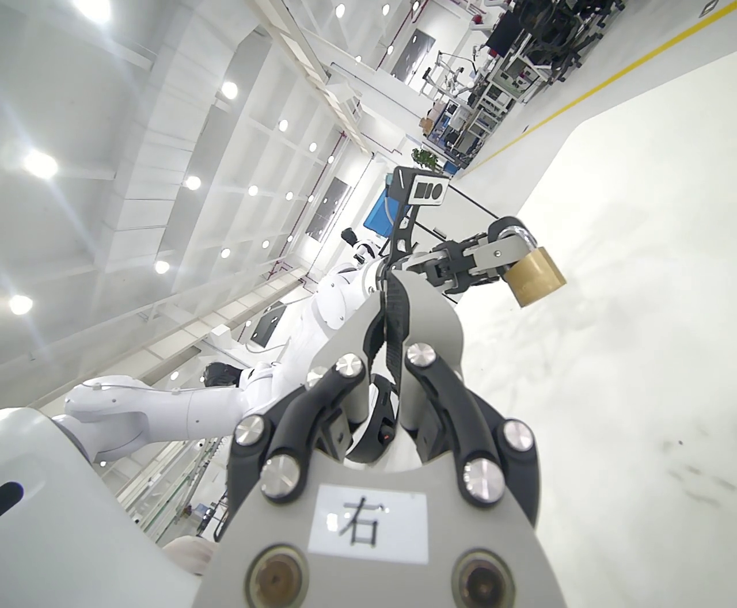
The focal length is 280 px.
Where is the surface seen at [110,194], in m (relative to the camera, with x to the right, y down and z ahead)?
(-2.548, -0.876, 2.485)

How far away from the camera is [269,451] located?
6.2 cm

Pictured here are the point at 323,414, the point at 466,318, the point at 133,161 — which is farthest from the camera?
the point at 133,161

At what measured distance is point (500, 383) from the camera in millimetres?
315

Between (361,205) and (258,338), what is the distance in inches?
126.28

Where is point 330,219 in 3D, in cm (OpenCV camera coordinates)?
(-88.0, -134.3, 557.0)

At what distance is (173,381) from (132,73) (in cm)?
401.9

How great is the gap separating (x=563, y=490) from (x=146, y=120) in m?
3.458

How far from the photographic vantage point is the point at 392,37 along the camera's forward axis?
195.79 inches

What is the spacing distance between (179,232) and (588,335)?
424.2 cm

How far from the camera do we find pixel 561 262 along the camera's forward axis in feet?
1.050

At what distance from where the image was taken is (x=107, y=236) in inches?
102.18

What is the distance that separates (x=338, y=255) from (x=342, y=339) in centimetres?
541.6

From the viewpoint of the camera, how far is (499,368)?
329 mm

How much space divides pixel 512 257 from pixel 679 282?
0.111 metres

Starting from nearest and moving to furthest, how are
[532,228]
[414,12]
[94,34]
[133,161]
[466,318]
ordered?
1. [532,228]
2. [466,318]
3. [94,34]
4. [133,161]
5. [414,12]

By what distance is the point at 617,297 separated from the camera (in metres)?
0.225

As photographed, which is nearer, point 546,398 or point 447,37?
point 546,398

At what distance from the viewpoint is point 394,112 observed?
4411 mm

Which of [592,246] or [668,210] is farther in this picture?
[592,246]

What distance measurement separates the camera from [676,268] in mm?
188

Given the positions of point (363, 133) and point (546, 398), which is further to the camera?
point (363, 133)

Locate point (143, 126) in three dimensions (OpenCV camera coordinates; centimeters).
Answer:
(-208.4, -142.9, 233.4)
